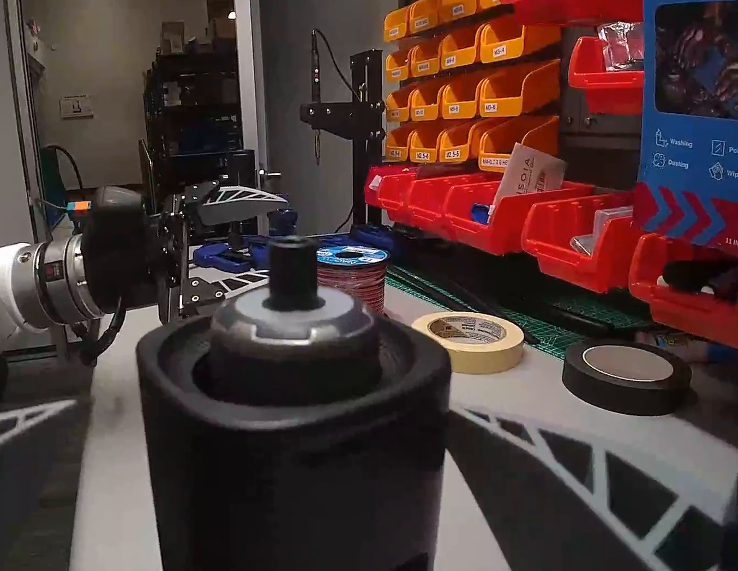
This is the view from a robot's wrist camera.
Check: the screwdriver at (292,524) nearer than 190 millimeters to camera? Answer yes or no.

Yes

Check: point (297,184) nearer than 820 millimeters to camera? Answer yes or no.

No

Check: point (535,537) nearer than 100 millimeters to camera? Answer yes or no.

Yes

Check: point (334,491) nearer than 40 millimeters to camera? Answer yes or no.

No

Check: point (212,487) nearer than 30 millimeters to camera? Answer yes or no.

No

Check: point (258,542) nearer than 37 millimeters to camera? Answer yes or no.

No

